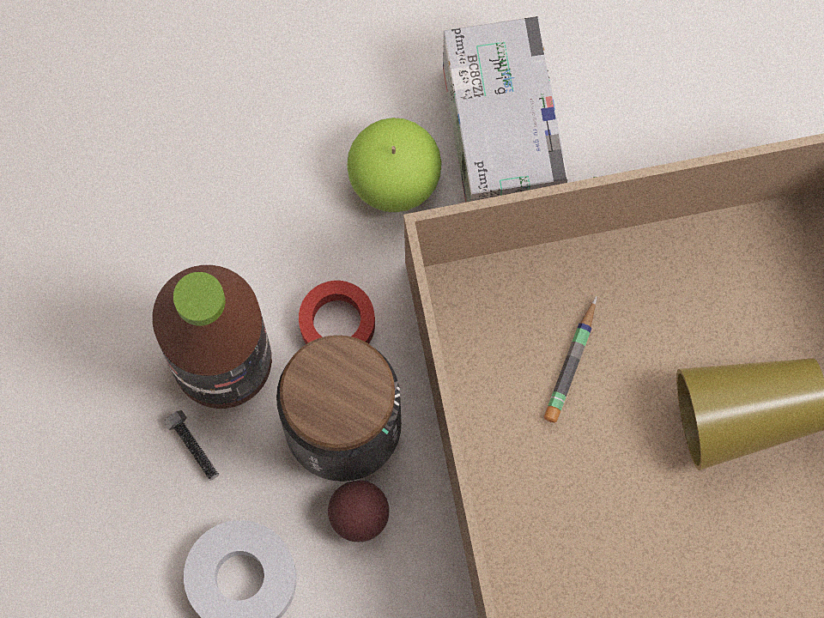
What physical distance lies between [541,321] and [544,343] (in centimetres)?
1.5

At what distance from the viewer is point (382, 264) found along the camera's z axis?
1.667 meters

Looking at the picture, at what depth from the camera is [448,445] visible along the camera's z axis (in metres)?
1.554

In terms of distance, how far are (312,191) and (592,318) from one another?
0.207m

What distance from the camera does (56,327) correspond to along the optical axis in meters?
1.659

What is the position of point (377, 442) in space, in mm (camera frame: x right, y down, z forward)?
(-22, 83, 1544)

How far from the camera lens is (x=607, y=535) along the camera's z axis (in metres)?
1.621

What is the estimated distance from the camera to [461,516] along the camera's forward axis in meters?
1.568

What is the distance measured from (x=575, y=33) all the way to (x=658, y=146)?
98 mm

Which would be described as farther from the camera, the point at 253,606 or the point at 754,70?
the point at 754,70

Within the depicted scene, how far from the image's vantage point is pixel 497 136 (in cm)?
160.9

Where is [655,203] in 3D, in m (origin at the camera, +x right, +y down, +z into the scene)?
(0.159, -0.069, 1.624)

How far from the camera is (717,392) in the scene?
1.578 meters

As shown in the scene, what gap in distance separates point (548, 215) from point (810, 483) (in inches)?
9.71

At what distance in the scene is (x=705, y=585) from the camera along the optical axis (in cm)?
161.3
